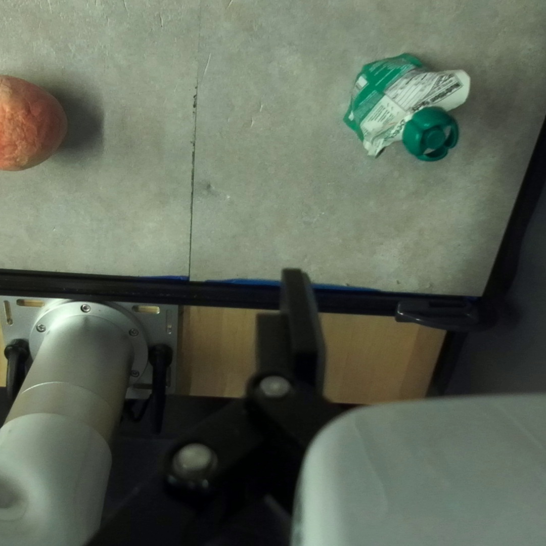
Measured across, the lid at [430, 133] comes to 3 cm.
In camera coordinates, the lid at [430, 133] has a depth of 32 cm.
